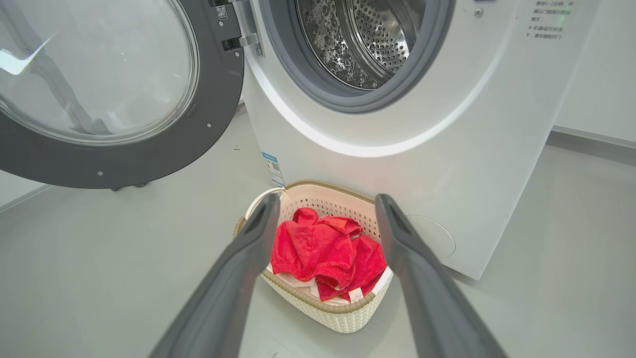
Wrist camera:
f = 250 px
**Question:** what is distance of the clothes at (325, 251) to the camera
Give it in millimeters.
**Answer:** 436 mm

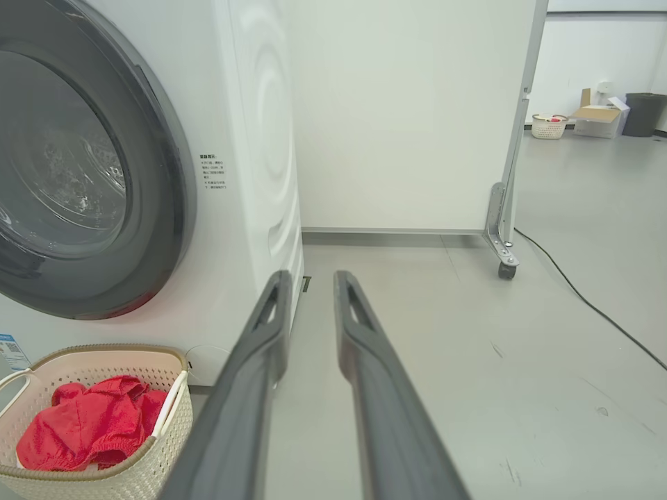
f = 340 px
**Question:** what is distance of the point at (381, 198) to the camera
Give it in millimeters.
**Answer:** 1091 mm

